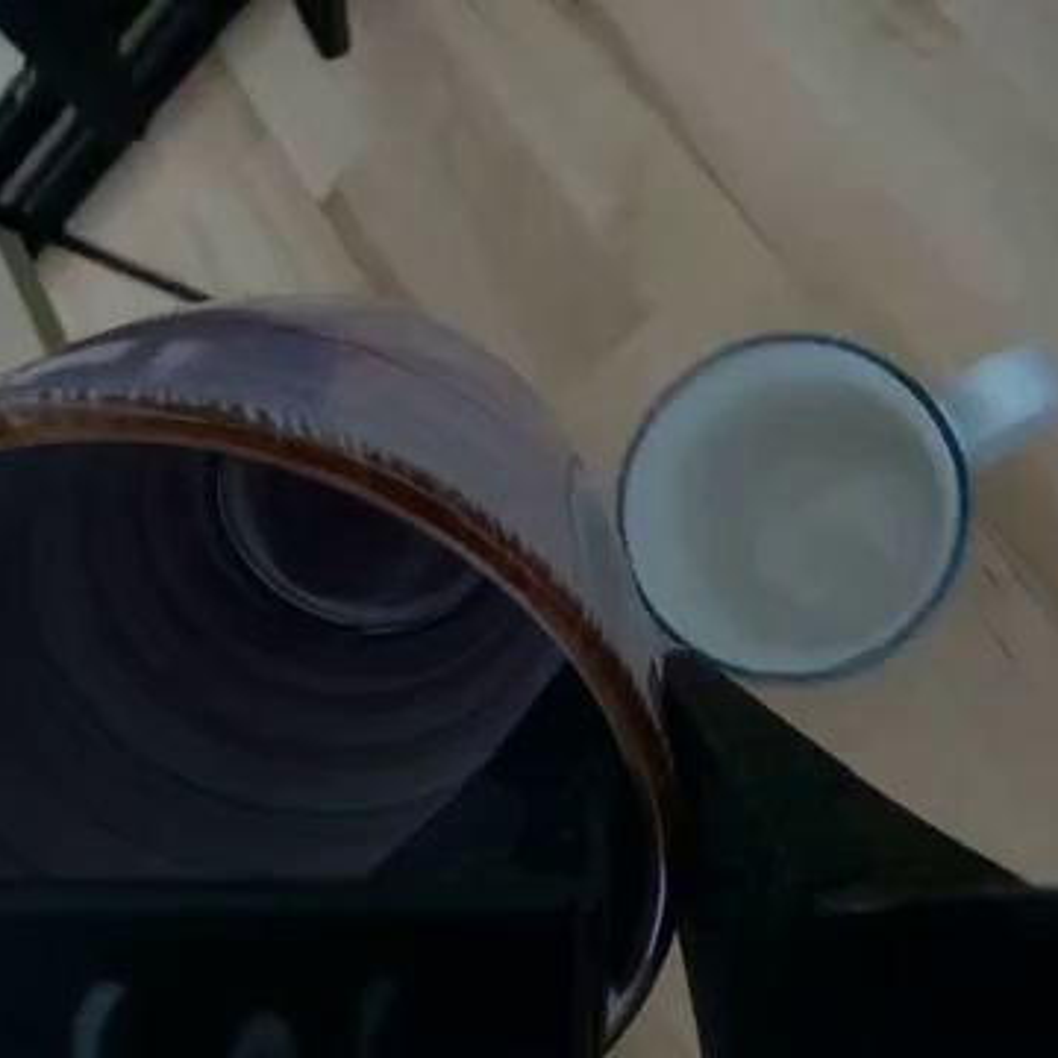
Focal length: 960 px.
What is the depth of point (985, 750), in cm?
30.4
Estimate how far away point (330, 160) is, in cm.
43.5
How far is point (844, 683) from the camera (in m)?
0.33
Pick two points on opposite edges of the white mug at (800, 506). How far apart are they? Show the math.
Real size ≈ 8.5 cm
Opposite edges: (620, 497), (969, 516)
Size in pixels = √((969 - 620)² + (516 - 497)²) = 350 px
